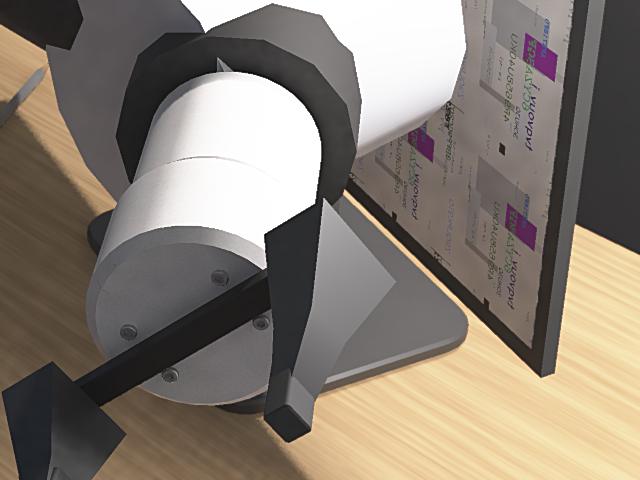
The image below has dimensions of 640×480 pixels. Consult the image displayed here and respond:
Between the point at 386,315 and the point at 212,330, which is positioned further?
the point at 386,315

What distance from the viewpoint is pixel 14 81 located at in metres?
1.22

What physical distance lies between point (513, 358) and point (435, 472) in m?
0.11

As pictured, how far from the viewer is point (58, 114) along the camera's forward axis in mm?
1182

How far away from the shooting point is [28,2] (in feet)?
1.94

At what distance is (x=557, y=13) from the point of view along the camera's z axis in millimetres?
664

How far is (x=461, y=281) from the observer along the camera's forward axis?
78.9cm

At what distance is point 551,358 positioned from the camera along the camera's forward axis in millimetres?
744

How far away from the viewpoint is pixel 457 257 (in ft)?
2.58

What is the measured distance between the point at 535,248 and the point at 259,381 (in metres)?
0.27

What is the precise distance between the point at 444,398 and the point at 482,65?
0.854 feet

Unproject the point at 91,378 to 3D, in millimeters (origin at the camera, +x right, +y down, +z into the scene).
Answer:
(-66, 40, 477)

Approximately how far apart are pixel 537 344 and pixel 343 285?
329mm

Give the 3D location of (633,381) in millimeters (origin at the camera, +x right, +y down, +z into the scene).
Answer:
(180, 81, 942)

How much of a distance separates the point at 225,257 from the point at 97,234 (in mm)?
591

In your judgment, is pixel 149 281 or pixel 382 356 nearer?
pixel 149 281

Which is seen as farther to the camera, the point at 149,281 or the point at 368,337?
the point at 368,337

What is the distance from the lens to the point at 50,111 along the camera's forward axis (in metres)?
1.19

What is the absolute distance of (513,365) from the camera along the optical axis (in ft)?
3.12

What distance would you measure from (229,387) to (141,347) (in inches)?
1.17

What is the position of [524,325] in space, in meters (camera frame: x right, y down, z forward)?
(0.093, 0.039, 0.748)
